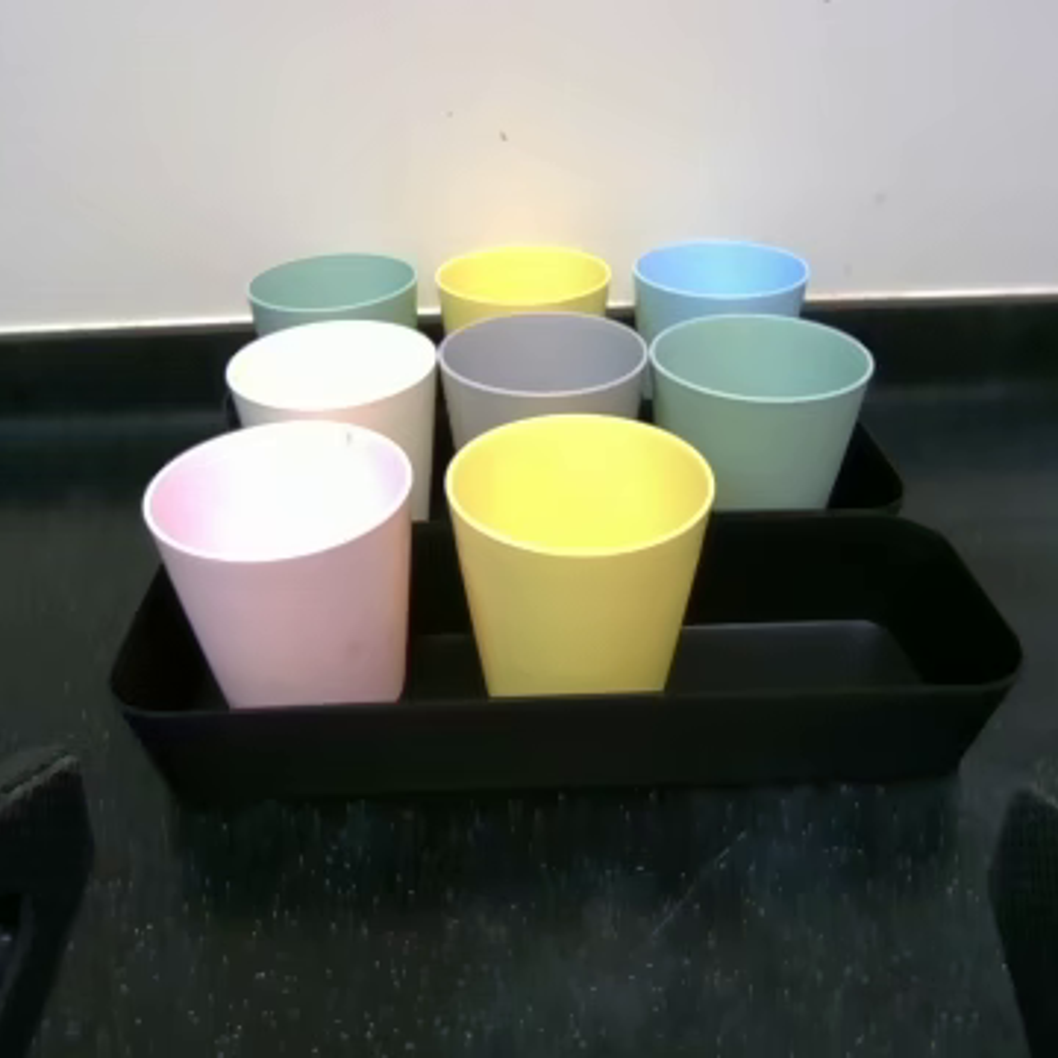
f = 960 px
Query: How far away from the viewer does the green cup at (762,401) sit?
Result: 338 mm, roughly.
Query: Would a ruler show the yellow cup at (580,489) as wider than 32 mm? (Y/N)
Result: Y
